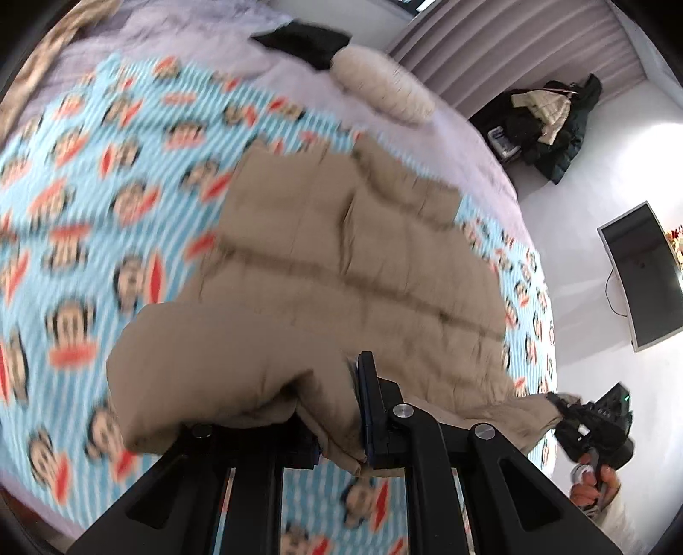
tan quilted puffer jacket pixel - (341, 265)
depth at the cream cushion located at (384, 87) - 56.8 cm
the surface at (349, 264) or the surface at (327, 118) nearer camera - the surface at (349, 264)
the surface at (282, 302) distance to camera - 28.4 cm
